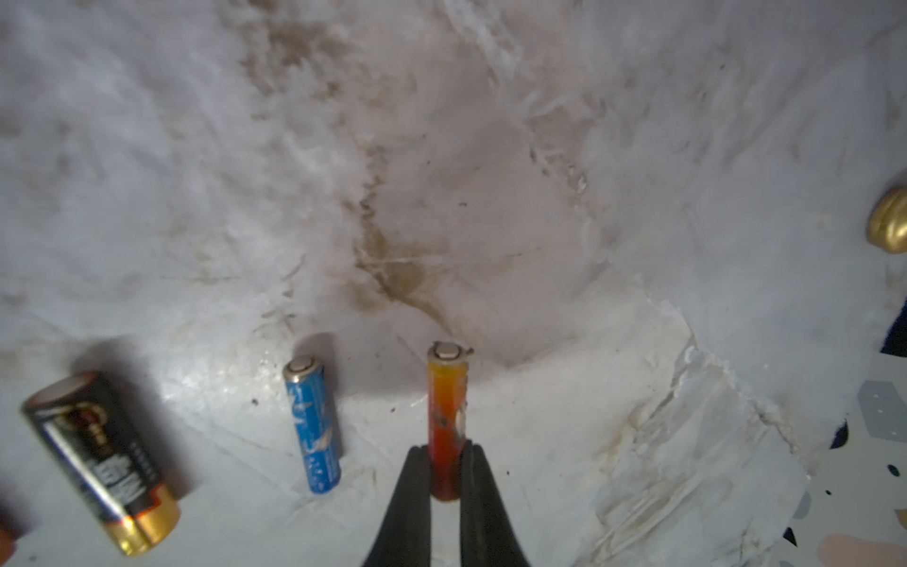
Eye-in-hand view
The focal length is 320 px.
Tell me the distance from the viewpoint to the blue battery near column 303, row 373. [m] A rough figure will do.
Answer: Looks like 0.09m.
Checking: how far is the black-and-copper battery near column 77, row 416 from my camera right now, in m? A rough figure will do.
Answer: Around 0.08m.
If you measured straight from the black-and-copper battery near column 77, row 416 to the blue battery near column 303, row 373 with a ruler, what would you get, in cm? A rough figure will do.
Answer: Somewhere around 5cm.
